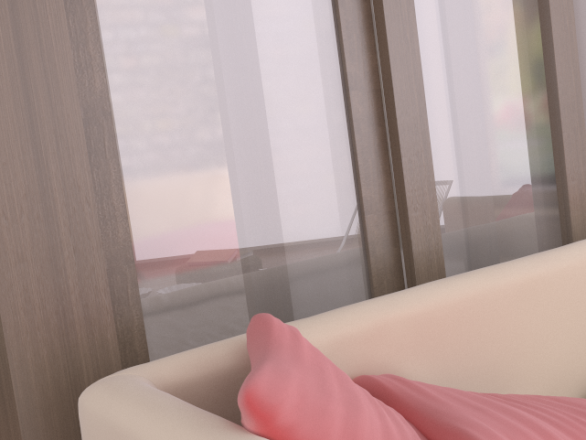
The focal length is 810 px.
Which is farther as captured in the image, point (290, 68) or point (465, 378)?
point (290, 68)

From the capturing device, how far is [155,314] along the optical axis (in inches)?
66.0

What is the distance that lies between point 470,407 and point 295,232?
67 cm

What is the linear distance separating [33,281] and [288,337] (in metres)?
0.47

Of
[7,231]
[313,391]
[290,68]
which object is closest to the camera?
[313,391]

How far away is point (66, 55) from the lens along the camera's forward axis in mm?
1447

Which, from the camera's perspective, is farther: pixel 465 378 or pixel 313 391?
pixel 465 378

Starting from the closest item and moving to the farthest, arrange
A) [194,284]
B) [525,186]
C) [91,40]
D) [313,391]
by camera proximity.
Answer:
[313,391]
[91,40]
[194,284]
[525,186]

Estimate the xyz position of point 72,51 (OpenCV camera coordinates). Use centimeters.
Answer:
(-43, -33, 156)

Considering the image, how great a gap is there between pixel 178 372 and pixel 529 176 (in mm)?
1293

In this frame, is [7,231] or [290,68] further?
[290,68]

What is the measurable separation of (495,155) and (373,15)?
495 mm

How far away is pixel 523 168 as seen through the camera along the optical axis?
2227mm

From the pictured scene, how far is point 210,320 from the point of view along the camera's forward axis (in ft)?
5.74

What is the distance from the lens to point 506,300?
1.75m

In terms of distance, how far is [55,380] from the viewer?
1.44m

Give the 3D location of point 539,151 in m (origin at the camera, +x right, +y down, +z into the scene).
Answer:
(0.68, -0.19, 2.26)

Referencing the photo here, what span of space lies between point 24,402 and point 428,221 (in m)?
1.06

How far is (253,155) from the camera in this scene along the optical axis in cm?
180

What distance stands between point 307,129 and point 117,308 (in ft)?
2.00

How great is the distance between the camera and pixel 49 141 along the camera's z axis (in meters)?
1.43

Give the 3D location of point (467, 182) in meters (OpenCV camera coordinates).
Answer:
(0.45, -0.10, 2.11)

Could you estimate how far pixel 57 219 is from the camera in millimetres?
1440
